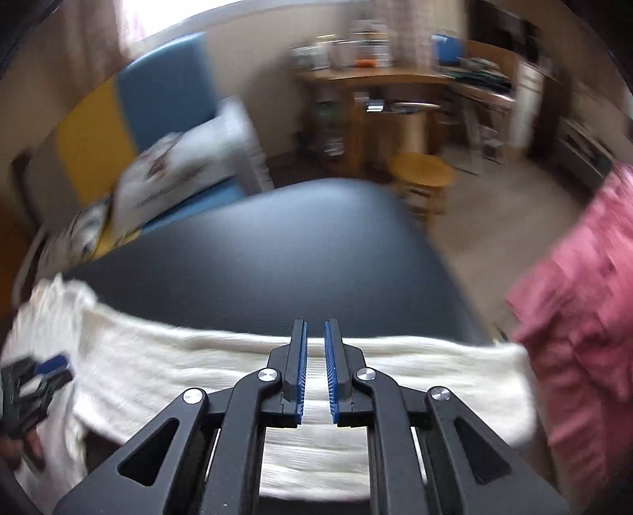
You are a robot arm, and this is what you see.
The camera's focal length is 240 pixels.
Given the surface at 437,214 and the surface at 209,368, the farther one from the lens is the surface at 437,214.
The camera depth at the surface at 211,316 is 8.0 inches.
Of the surface at 296,101 and the surface at 121,277, nearest the camera position is the surface at 121,277.
The camera depth at the surface at 368,208 is 10.1 inches.
The camera sees the surface at 234,73 at a depth of 33.7 inches.
The 3D distance between the surface at 234,73 and the surface at 209,368 comes to 49.1 inches.
